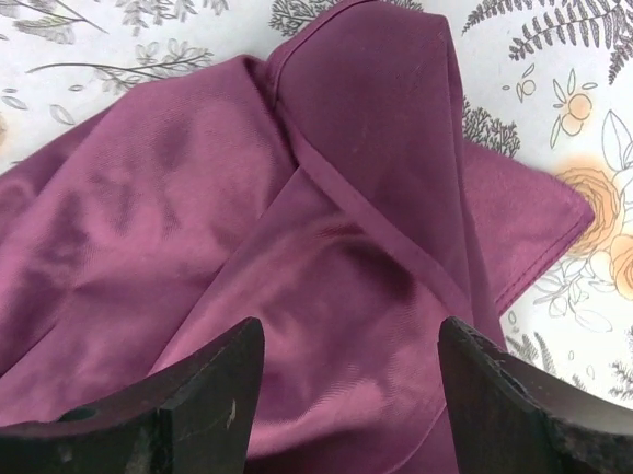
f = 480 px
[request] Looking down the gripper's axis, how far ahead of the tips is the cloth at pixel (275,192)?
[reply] 5.3 centimetres
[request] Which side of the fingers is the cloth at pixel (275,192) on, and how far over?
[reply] 2.8 centimetres left
